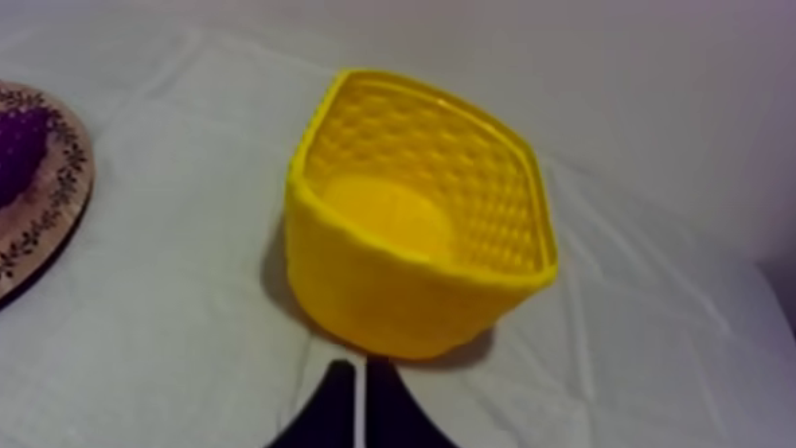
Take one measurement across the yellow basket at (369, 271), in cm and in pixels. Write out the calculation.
Physical span: about 16.3 cm
Edge pixels: (291, 164), (540, 288)
Apparent span = sqrt((540 - 291)^2 + (288 - 164)^2) = 278 px
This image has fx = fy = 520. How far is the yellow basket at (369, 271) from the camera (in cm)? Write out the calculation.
Depth = focal length * physical span / apparent span = 520 * 16.3 / 278 = 30.5 cm
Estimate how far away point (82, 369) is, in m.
0.272
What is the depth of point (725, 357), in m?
0.506
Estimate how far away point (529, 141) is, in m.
0.662
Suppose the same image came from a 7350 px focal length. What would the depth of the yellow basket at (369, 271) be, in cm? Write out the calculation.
Depth = focal length * physical span / apparent span = 7350 * 16.3 / 278 = 431.0 cm
